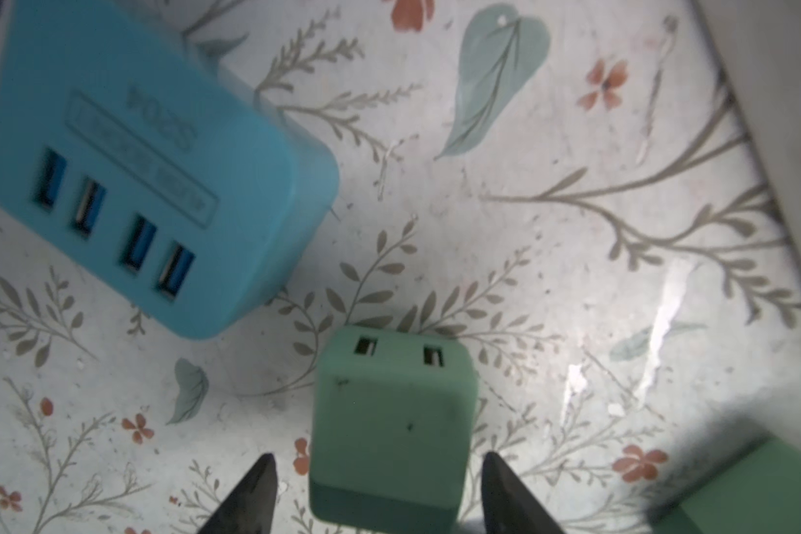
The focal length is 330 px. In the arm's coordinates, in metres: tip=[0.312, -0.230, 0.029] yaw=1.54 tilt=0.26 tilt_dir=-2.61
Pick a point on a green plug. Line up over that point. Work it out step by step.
Green plug: at (390, 427)
Going straight down, the gripper lands at: (375, 474)
Gap right in the image ≈ 0.005 m
Gap up in the image ≈ 0.021 m
Image right, in the arm's axes = (cos(yaw), sin(yaw)) = (cos(1.54), sin(1.54)) = (0.031, 1.000)
Image up, in the arm's axes = (-sin(yaw), cos(yaw)) = (-1.000, 0.031)
Move = gap right · image right + gap up · image up = 0.005 · (0.031, 1.000) + 0.021 · (-1.000, 0.031) = (-0.021, 0.006) m
Goal = tip + move = (0.312, -0.230) + (-0.021, 0.006) = (0.291, -0.224) m
Distance to move = √((-0.021)² + 0.006²) = 0.022 m
Lined up before moving (within 0.02 m)? 0.022 ≥ 0.02, so no
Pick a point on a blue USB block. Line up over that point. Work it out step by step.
Blue USB block: at (112, 158)
Going straight down, the gripper lands at: (375, 474)
Gap right in the image ≈ -0.051 m
Gap up in the image ≈ 0.079 m
Image right, in the arm's axes = (cos(yaw), sin(yaw)) = (cos(1.54), sin(1.54)) = (0.031, 1.000)
Image up, in the arm's axes = (-sin(yaw), cos(yaw)) = (-1.000, 0.031)
Move = gap right · image right + gap up · image up = -0.051 · (0.031, 1.000) + 0.079 · (-1.000, 0.031) = (-0.081, -0.049) m
Goal = tip + move = (0.312, -0.230) + (-0.081, -0.049) = (0.231, -0.279) m
Distance to move = √((-0.081)² + (-0.049)²) = 0.095 m
Lined up before moving (within 0.02 m)? 0.095 ≥ 0.02, so no
